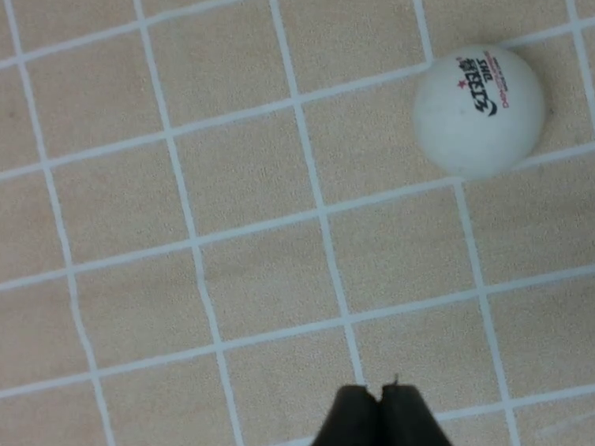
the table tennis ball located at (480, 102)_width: 3.8 centimeters
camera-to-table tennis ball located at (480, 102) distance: 20.0 centimeters
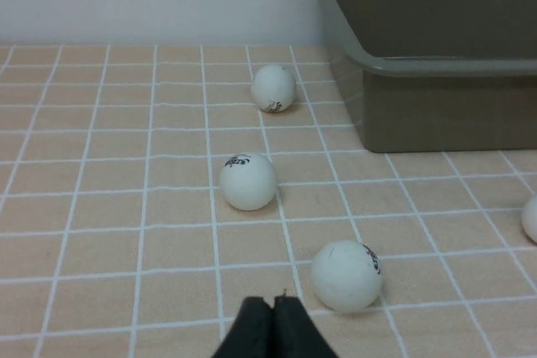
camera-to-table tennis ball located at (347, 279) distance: 26.9 centimeters
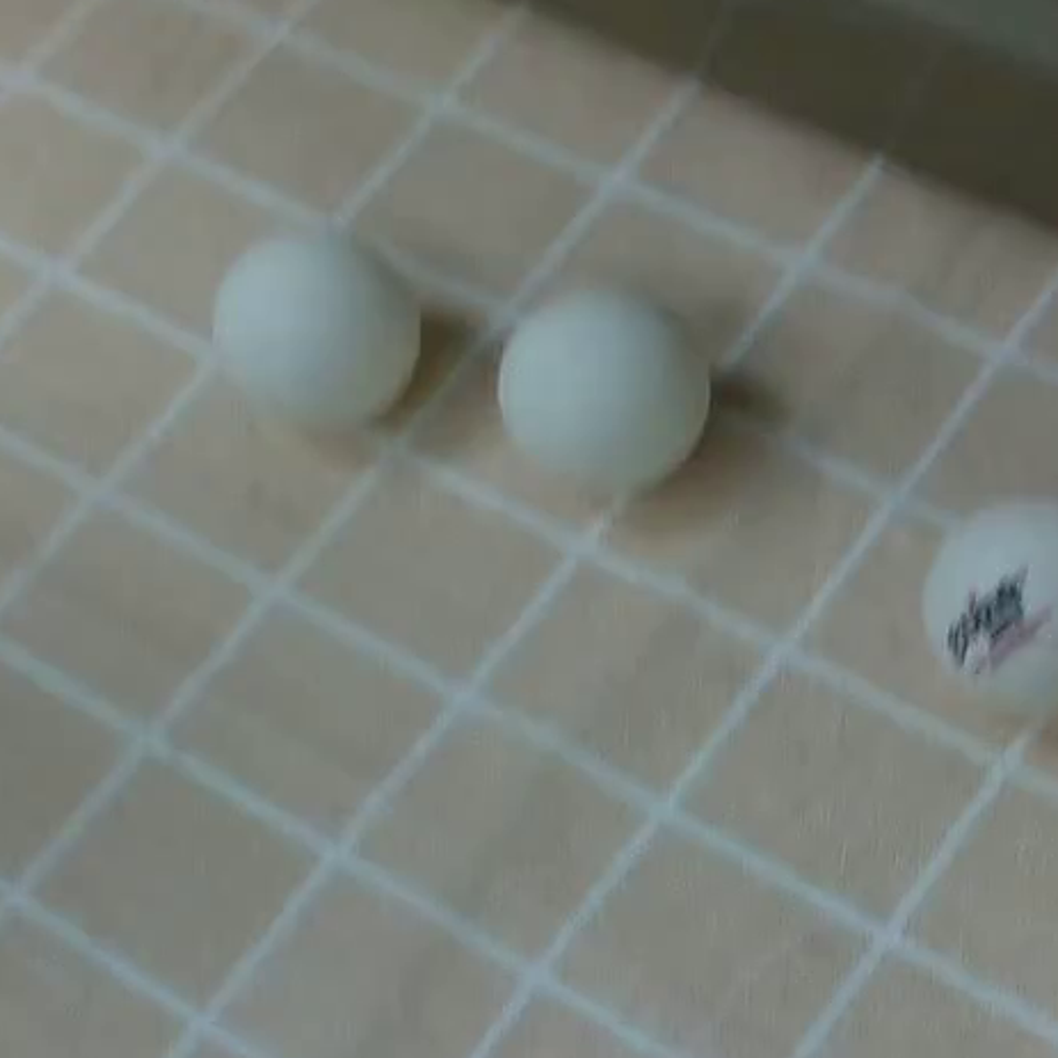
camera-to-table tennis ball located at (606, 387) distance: 37.5 centimeters
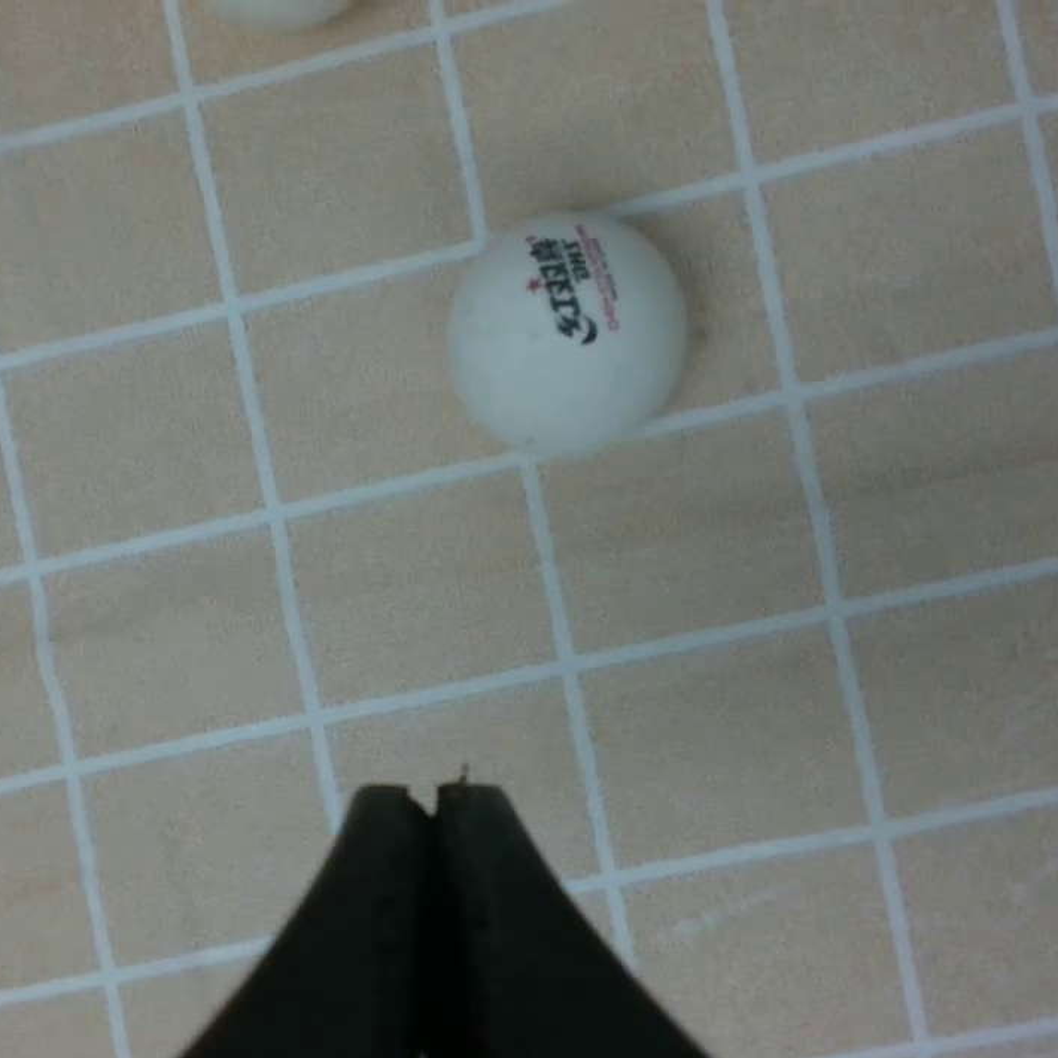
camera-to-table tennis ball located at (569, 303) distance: 20.4 centimeters
